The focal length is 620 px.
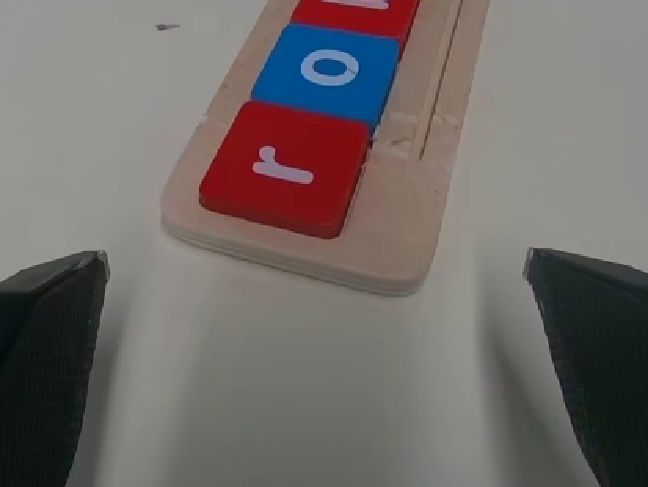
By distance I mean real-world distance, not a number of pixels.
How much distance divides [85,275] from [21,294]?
18 millimetres

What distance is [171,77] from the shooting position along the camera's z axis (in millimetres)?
160

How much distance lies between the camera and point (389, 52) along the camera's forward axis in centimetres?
14.8

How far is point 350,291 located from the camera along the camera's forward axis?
124mm

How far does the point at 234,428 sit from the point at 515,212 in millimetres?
74

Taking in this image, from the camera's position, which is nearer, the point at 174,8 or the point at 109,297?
the point at 109,297

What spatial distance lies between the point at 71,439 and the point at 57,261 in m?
0.028

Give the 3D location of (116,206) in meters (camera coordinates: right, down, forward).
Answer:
(-0.046, -0.008, 0.135)

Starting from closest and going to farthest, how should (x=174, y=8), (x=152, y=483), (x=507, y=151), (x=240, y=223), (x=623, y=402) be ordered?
(x=623, y=402)
(x=152, y=483)
(x=240, y=223)
(x=507, y=151)
(x=174, y=8)

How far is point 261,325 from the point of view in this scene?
119mm

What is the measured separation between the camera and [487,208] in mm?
137

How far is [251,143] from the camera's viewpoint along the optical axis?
0.428 feet

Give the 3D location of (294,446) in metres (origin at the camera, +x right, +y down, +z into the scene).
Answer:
(-0.005, 0.035, 0.107)

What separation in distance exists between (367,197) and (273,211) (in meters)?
0.020

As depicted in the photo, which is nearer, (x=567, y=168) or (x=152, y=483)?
(x=152, y=483)

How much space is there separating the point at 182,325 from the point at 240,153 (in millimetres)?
38

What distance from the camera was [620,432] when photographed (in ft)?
0.271

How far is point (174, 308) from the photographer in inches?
4.76

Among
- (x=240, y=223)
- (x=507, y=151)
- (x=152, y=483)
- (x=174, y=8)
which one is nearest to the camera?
(x=152, y=483)

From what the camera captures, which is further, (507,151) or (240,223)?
(507,151)

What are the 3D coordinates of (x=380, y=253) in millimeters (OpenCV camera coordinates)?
(11, 2, 121)

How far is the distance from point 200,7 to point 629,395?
15.3 centimetres

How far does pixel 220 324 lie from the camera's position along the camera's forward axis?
11.9 cm
